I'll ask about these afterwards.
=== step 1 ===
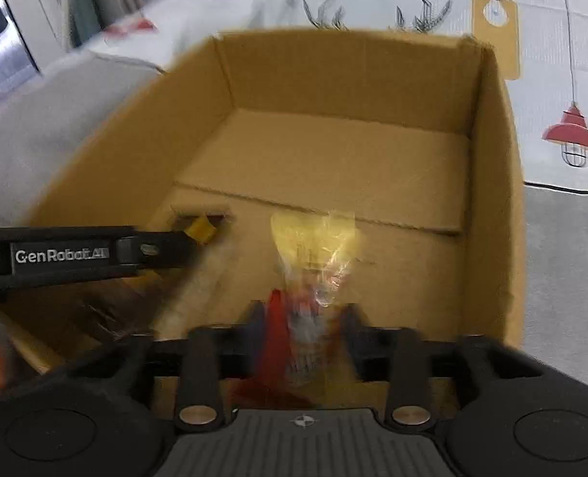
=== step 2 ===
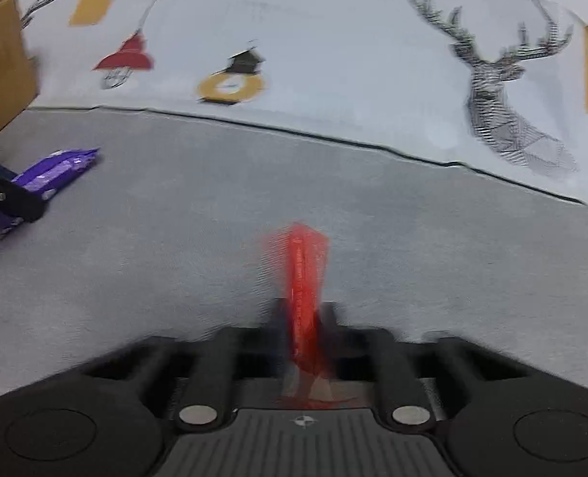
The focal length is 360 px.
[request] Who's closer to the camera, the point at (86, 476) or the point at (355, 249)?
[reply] point at (86, 476)
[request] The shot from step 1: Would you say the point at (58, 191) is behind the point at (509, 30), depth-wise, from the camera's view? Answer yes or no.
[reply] No.
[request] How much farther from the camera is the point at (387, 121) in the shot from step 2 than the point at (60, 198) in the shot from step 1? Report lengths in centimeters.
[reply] 4.6
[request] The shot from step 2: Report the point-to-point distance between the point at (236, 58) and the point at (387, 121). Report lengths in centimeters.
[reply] 15.2
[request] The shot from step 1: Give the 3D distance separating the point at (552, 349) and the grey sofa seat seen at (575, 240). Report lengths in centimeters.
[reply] 11.2
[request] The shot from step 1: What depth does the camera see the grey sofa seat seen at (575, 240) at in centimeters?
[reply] 25.2
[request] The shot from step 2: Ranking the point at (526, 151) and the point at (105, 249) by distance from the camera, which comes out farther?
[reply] point at (526, 151)
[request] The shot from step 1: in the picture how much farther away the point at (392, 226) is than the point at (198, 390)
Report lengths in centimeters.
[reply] 20.5
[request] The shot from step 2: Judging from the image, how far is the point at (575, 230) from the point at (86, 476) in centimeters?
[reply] 29.7
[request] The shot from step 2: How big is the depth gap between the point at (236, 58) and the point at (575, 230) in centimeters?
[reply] 9.5
